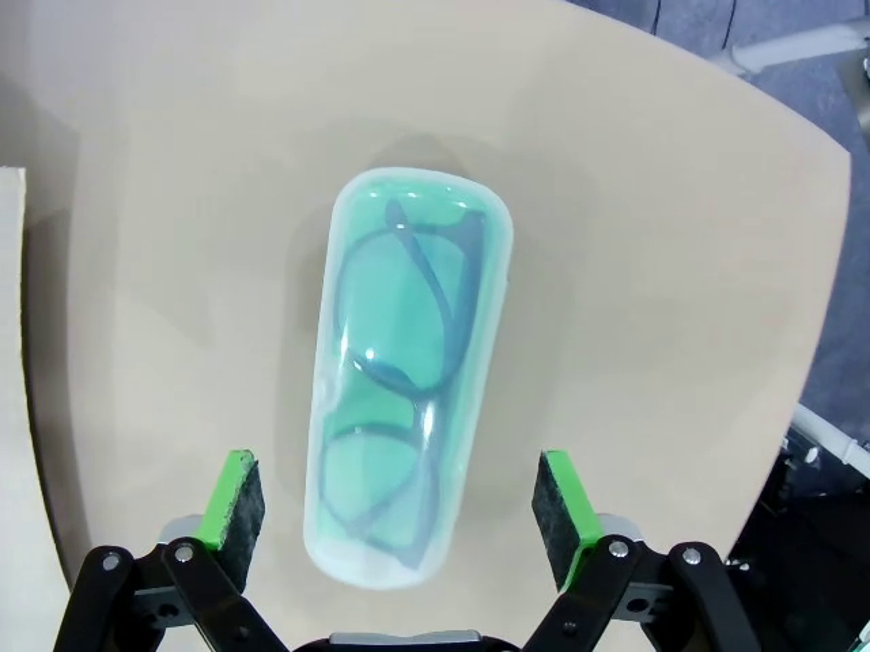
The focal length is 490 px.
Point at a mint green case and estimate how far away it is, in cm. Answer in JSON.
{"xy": [408, 409], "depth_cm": 18.6}
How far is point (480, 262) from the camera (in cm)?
17.6
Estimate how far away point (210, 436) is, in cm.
19.0
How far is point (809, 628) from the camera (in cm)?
78.5
